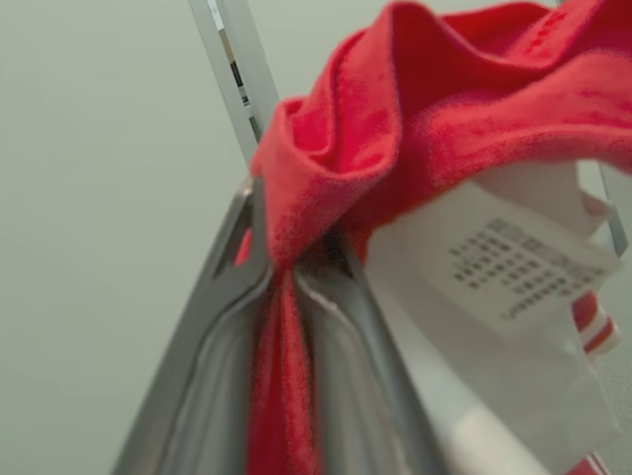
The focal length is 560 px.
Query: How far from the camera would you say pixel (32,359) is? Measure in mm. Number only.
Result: 529
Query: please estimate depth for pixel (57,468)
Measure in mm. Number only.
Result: 544
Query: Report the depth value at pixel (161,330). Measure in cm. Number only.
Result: 62.7
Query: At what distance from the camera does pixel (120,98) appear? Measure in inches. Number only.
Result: 23.3
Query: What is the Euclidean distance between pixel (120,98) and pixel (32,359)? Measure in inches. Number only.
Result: 11.5
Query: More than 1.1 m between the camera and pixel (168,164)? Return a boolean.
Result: False
